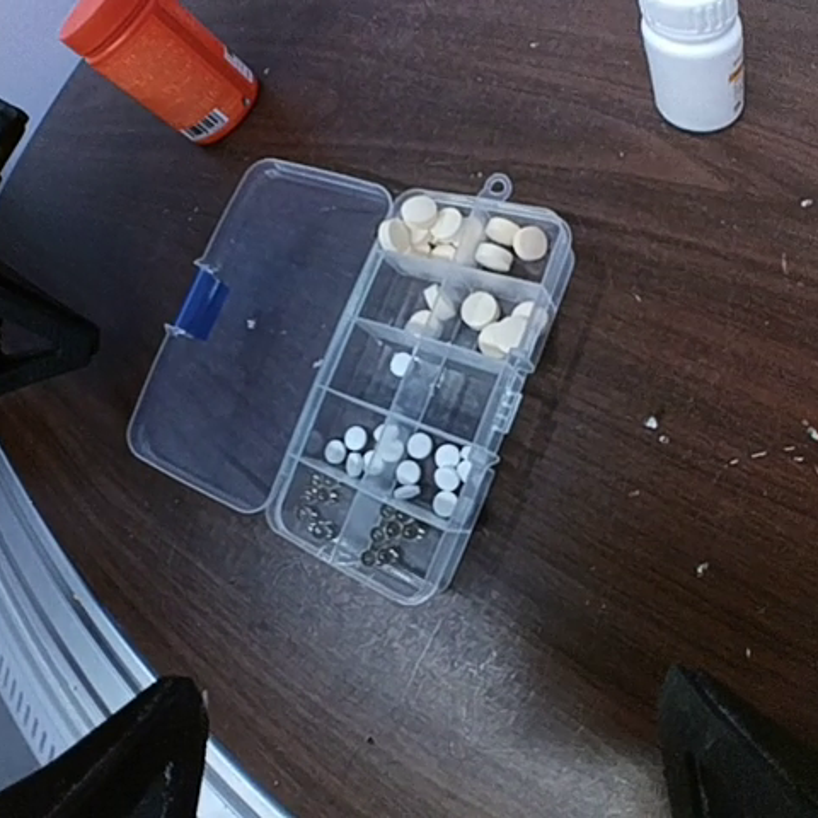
Of the lid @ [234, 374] and the orange bottle, the object closer to the gripper's fingertips is the lid.
Moving the pill box @ [280, 348] over to the orange bottle requires a horizontal shift in the frame to the left.
Considering only the image's vertical axis, the way the orange bottle lies from the pill box @ [280, 348] is up.
